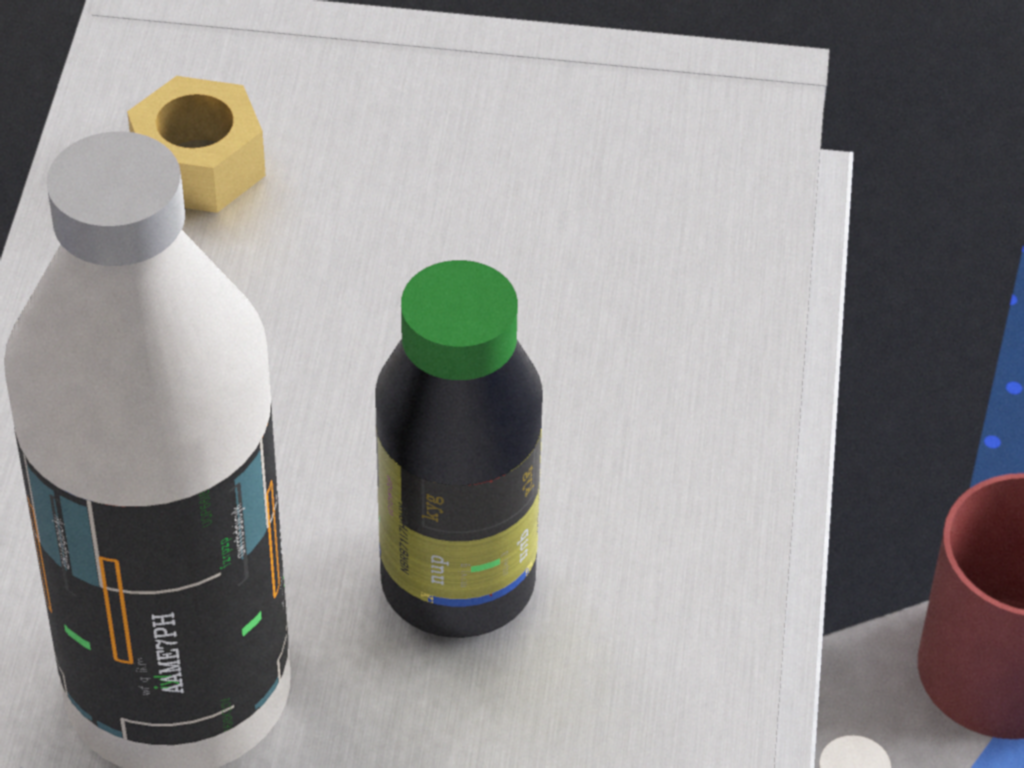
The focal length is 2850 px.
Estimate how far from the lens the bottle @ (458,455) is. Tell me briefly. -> The distance between the lens and the bottle @ (458,455) is 74.0 centimeters.
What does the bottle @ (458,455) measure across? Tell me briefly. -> The bottle @ (458,455) measures 4.4 centimeters across.
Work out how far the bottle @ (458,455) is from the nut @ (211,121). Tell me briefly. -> The straight-line distance between the bottle @ (458,455) and the nut @ (211,121) is 22.5 centimeters.
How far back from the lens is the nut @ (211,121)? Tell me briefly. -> The distance between the lens and the nut @ (211,121) is 92.2 centimeters.
